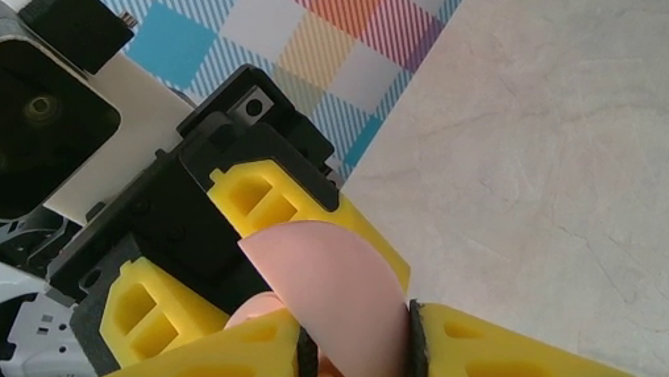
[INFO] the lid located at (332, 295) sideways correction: left by 4 millimetres
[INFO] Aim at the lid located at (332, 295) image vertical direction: up
